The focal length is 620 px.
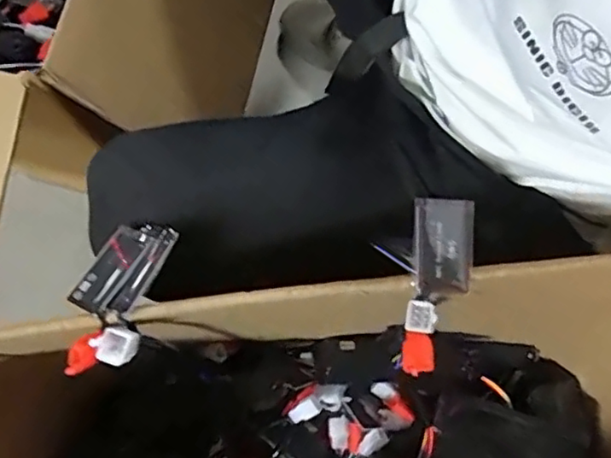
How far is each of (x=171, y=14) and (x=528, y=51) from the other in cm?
37.7

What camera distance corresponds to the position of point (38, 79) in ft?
1.586

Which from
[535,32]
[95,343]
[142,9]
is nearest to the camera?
[535,32]

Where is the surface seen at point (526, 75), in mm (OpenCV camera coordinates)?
(115, -80, 321)

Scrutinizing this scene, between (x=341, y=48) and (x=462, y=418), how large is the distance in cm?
50.3

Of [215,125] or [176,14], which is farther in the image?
[176,14]

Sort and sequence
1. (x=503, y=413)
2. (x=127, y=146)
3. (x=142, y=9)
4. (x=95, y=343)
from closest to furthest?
(x=95, y=343), (x=127, y=146), (x=142, y=9), (x=503, y=413)

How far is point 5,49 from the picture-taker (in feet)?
2.380

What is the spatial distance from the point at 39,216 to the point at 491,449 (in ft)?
2.289

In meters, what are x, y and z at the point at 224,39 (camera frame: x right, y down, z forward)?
(-0.084, -0.195, 0.637)

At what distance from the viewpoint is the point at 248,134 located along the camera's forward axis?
45.8 cm

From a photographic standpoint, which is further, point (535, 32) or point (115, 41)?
point (115, 41)

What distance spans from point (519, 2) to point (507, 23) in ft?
0.067

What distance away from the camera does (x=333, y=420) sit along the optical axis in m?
0.651

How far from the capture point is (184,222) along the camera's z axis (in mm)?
393

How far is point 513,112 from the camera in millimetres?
377

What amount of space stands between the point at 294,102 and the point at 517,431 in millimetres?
515

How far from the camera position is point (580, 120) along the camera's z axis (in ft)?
0.992

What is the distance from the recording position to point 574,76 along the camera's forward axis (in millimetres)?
282

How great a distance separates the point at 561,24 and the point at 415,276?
5.85 inches

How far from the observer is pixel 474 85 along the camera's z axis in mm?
396

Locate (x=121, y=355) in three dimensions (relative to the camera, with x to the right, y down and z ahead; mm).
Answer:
(-102, 70, 342)

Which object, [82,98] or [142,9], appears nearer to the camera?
[82,98]
